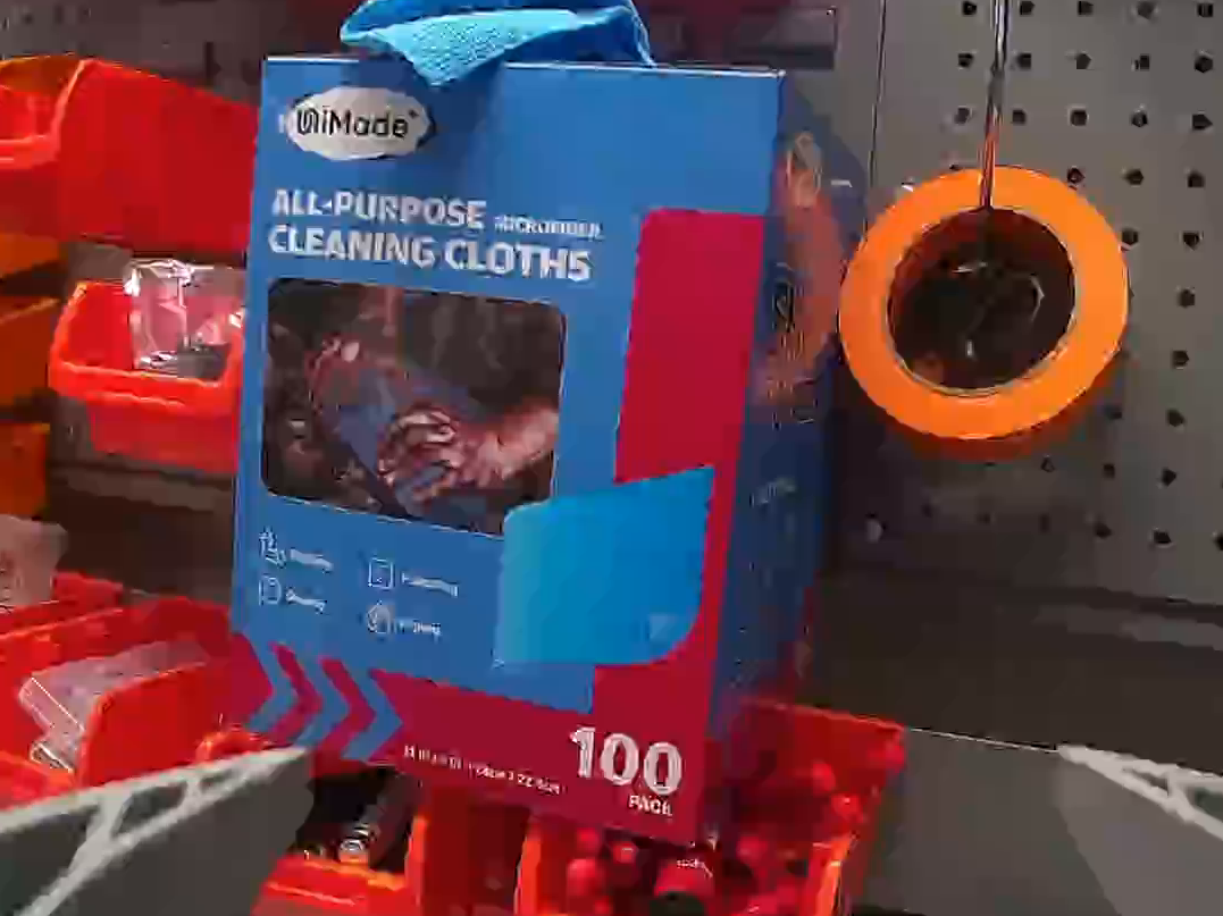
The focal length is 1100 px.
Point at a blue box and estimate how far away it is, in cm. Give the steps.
Pixel: (537, 364)
Edges: (508, 797), (568, 66)
Apparent size = √((568 - 508)² + (797 - 66)²) = 733 px
True size ≈ 23.2 cm
Distance from the camera = focal length · true size / apparent size = 1100 · 23.2 / 733 = 34.8 cm
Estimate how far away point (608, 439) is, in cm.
33.5
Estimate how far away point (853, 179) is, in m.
0.440
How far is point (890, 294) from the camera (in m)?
0.444
